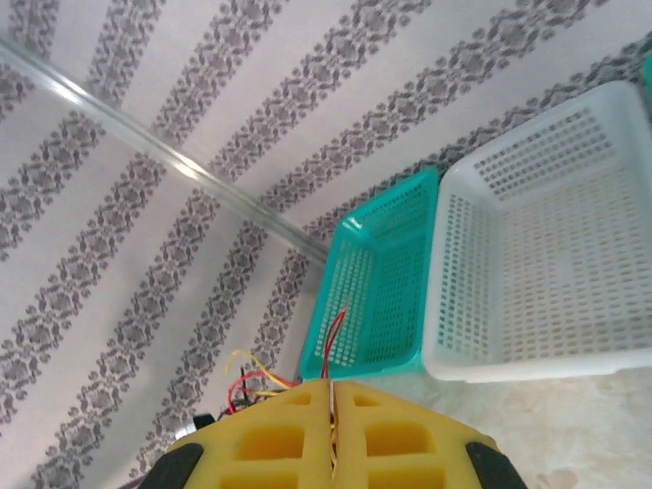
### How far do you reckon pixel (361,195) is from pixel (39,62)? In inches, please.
26.0 in

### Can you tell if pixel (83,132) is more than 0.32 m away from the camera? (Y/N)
Y

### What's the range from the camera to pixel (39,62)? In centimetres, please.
73.8 cm

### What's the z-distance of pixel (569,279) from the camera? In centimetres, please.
49.1 cm

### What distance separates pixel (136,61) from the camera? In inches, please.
27.4 in

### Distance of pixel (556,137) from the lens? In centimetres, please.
53.3 cm

